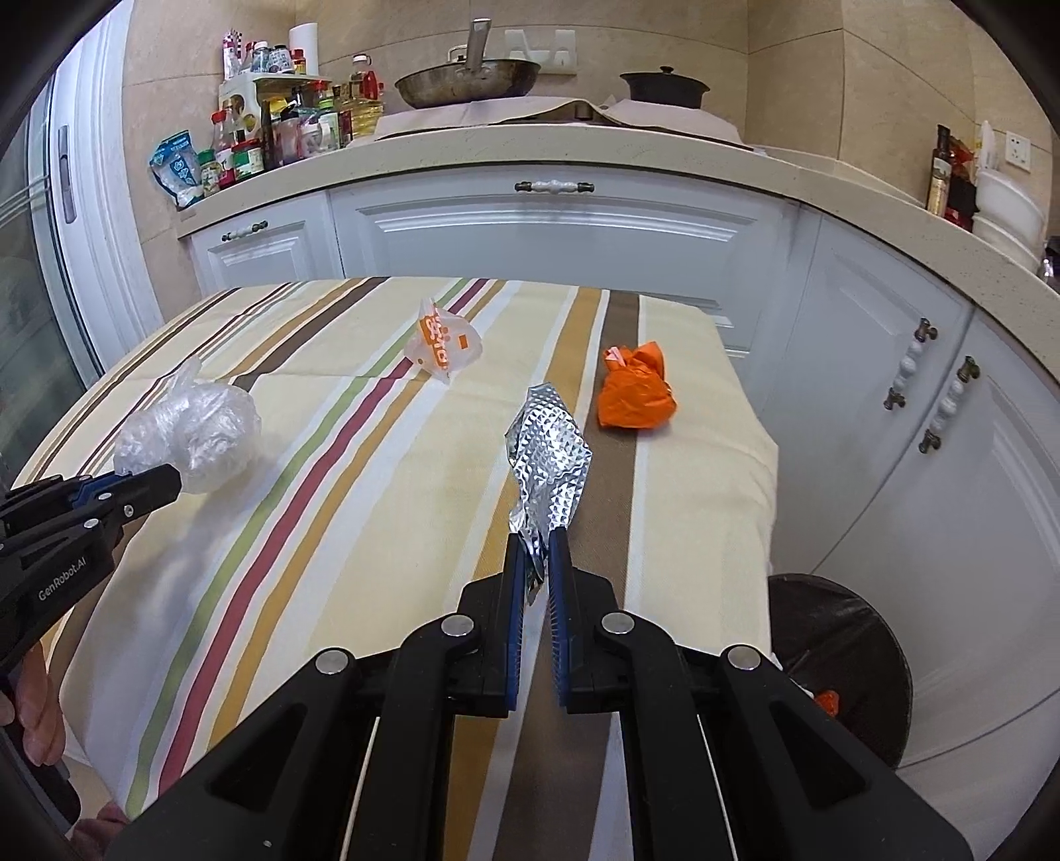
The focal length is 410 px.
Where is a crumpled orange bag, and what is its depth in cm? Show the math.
Position in the image: (635, 397)
Edges: (599, 393), (668, 382)
Apparent span = √((668 - 599)² + (393 - 382)²) = 70 px
True span ≈ 3.8 cm
Depth = focal length · true span / apparent span = 410 · 3.8 / 70 = 22.3 cm
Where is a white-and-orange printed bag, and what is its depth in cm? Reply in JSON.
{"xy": [442, 345], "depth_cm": 25.4}
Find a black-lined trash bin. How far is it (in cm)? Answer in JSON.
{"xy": [842, 662], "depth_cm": 29.9}
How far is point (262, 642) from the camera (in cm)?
12.9
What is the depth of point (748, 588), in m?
0.15
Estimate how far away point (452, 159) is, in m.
0.49
